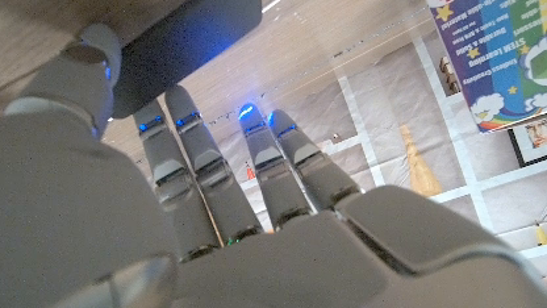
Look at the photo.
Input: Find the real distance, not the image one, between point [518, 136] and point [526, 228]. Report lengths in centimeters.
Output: approx. 16.4cm
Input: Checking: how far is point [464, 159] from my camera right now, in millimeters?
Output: approx. 633mm
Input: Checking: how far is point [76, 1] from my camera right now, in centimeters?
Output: approx. 9.9cm
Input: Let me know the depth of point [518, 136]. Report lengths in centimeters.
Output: approx. 62.5cm
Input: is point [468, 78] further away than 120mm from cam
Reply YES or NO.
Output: YES
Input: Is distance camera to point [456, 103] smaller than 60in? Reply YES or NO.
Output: YES
